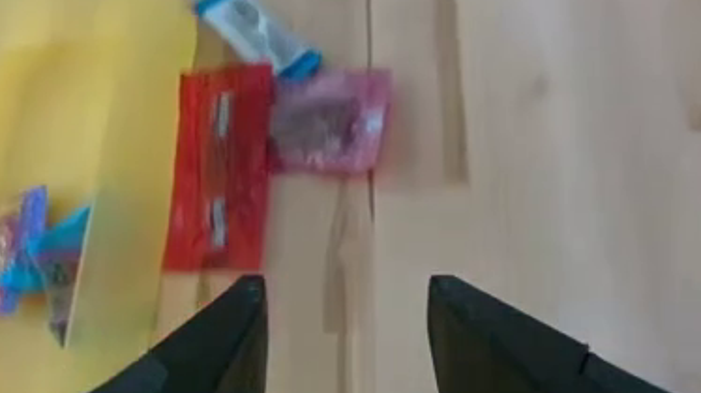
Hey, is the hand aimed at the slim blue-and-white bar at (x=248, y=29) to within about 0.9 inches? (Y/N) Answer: N
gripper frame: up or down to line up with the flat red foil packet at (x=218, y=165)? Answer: down
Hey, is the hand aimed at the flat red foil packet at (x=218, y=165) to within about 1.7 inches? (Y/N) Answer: N
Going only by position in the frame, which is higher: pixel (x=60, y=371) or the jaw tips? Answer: the jaw tips
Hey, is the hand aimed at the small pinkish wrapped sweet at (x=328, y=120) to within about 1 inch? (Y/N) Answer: Y
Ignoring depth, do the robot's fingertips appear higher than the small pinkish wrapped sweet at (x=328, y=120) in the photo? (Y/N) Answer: N
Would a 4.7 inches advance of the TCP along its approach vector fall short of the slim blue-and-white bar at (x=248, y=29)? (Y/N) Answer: Y
